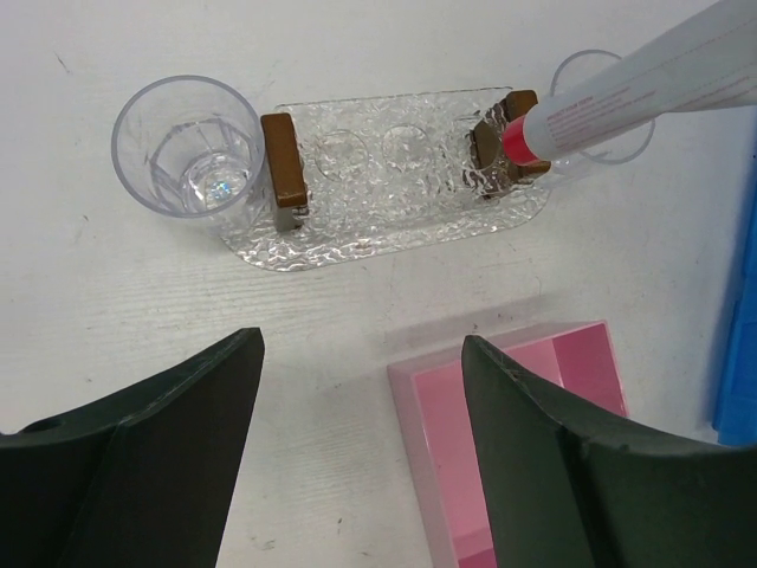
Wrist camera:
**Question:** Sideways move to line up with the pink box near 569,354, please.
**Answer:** 15.8 centimeters to the right

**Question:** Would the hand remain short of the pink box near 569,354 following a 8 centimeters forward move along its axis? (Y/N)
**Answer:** Y

